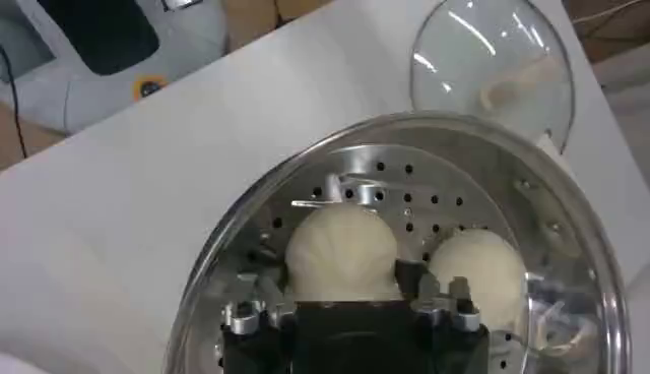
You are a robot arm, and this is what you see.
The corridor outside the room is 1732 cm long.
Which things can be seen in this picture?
A metal steamer pot, two pale round buns, a black gripper, a clear lid, a white table and part of a grey machine.
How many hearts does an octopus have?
Three hearts
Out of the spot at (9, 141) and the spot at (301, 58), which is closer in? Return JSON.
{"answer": "spot at (301, 58)"}
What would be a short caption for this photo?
Gripper over a metal steamer
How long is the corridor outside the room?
The corridor outside the room is 1732 cm long.
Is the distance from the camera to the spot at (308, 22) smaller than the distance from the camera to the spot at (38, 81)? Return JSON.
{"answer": true}
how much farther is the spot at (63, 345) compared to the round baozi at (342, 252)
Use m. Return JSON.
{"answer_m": 0.120}
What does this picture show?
A black gripper reaches into a shiny perforated steamer holding two round white buns, with a clear lid lying on the white table nearby.
